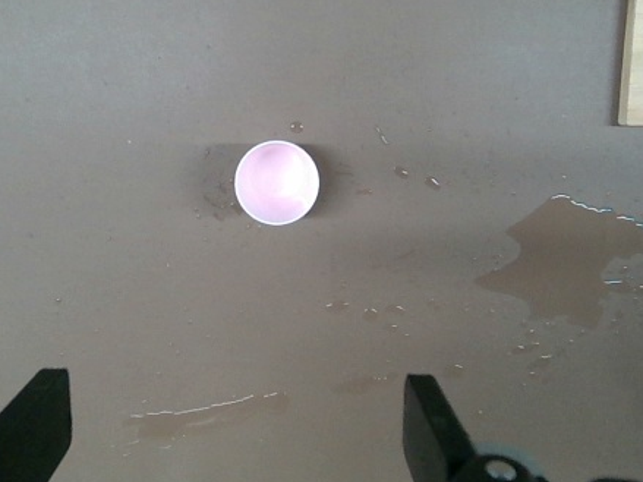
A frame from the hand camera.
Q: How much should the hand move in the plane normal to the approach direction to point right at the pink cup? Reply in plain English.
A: In its own frame, the gripper should go toward the pink cup by 1.3 centimetres to the right and 4.1 centimetres up.
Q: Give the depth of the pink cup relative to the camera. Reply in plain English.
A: In camera coordinates, the pink cup has a depth of 56.9 centimetres.
